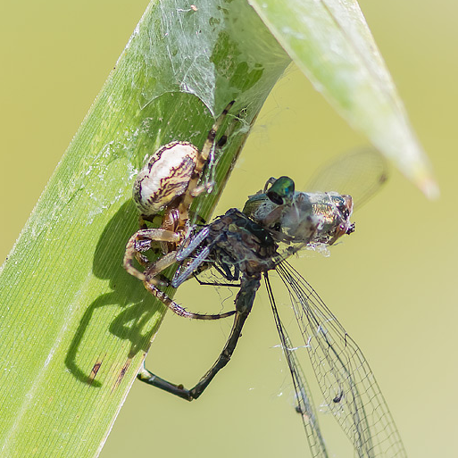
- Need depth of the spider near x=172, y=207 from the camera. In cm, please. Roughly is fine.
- The depth is 5 cm.
